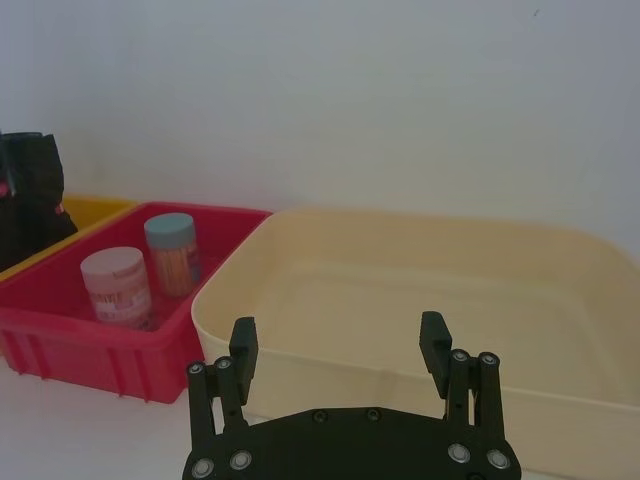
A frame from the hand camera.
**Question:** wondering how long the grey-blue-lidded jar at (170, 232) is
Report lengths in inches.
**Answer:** Roughly 3.3 in.

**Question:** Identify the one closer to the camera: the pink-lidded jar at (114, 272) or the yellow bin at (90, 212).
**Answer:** The pink-lidded jar.

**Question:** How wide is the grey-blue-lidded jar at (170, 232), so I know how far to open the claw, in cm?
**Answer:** Roughly 4.2 cm.

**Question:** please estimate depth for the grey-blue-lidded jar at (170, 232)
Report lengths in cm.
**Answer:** Roughly 37.4 cm.

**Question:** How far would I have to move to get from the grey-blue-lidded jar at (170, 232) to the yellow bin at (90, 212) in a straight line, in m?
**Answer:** Roughly 0.204 m.

